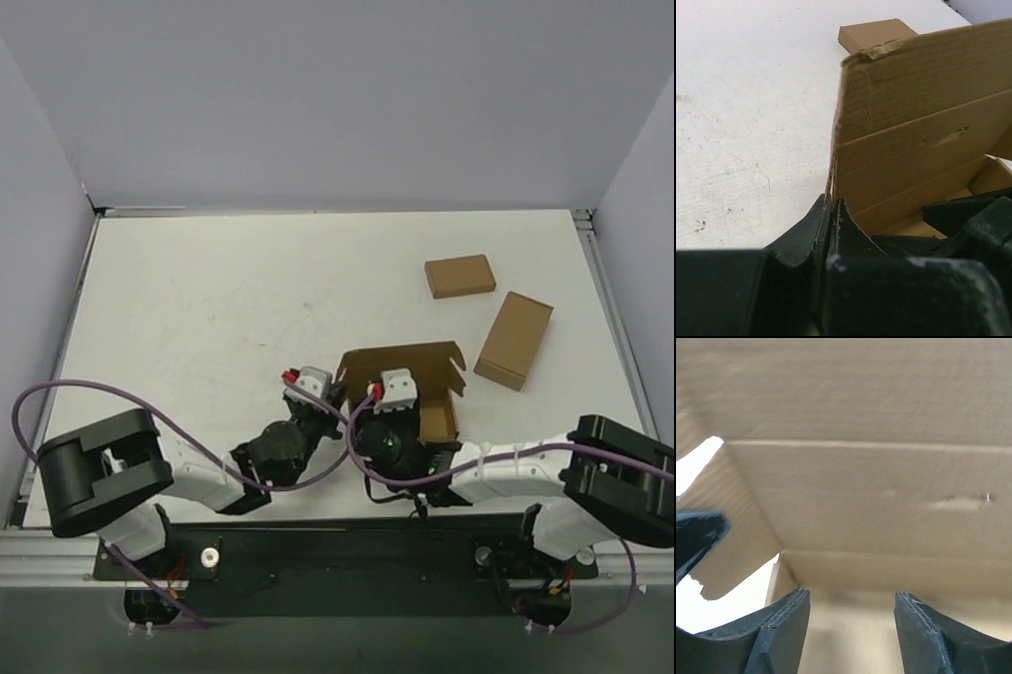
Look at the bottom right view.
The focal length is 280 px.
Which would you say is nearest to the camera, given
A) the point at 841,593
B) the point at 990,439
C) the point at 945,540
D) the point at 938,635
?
the point at 938,635

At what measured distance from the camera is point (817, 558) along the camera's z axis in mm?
170

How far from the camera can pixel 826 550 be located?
0.528 feet

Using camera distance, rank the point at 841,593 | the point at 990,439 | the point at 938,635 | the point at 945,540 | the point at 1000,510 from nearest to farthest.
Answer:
the point at 938,635, the point at 990,439, the point at 1000,510, the point at 945,540, the point at 841,593

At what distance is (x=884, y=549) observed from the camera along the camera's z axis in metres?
0.152

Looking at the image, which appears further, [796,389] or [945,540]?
[945,540]

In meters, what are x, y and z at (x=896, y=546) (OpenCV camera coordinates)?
(0.028, 0.022, 0.147)

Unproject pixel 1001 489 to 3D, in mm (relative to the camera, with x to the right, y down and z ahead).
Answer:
(62, -7, 107)

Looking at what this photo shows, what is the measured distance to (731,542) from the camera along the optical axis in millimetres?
134

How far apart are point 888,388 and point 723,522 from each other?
8.7 cm

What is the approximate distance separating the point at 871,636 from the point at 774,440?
14.6 centimetres

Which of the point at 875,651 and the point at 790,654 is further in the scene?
the point at 875,651

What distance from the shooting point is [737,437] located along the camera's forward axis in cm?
10.4

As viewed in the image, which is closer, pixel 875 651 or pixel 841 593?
pixel 875 651

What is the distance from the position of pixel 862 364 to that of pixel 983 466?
5.7cm

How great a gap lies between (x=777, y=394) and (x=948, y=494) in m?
0.076

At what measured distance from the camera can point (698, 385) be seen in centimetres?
9.0

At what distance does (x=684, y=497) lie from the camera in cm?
10.6

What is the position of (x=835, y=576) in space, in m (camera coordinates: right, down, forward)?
(-0.006, 0.047, 0.186)

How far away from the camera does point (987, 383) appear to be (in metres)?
0.077

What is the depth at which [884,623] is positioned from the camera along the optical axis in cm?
19.0

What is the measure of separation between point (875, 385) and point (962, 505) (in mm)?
64

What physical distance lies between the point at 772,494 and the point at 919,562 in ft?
0.298
